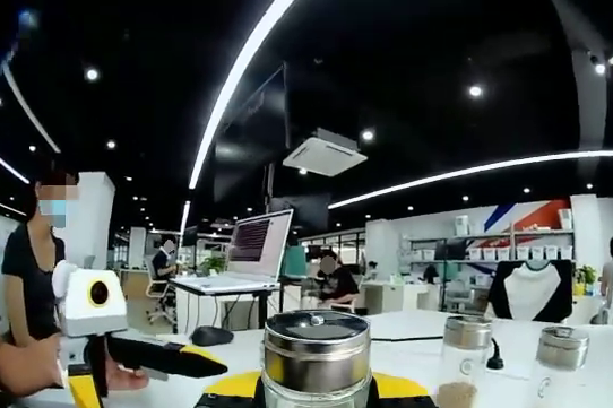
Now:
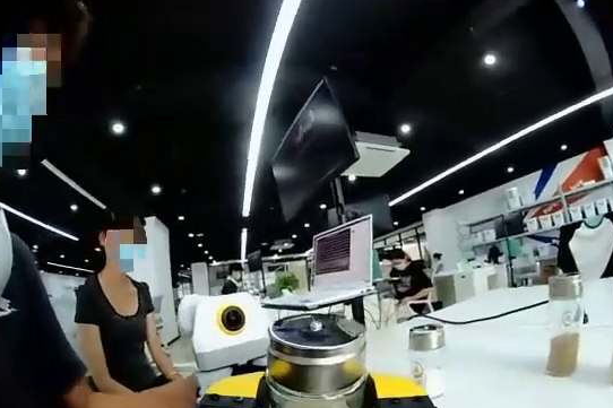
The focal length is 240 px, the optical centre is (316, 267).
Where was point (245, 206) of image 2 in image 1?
[193, 178]
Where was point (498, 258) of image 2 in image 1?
[433, 278]
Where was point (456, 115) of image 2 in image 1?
[424, 135]
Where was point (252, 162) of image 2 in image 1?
[208, 135]
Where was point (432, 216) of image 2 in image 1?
[376, 225]
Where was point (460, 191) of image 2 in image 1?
[410, 207]
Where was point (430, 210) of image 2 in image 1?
[375, 219]
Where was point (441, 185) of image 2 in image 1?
[391, 198]
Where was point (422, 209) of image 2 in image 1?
[367, 217]
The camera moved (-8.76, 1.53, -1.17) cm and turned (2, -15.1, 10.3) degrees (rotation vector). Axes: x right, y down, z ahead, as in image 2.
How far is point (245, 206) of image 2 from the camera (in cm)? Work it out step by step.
Same point in image 1: (193, 178)
Lens distortion: too large to triangulate
Estimated depth ~ 454.0 cm
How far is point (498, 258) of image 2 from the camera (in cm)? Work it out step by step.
Same point in image 1: (433, 278)
Lens distortion: too large to triangulate
Estimated depth ~ 405.8 cm
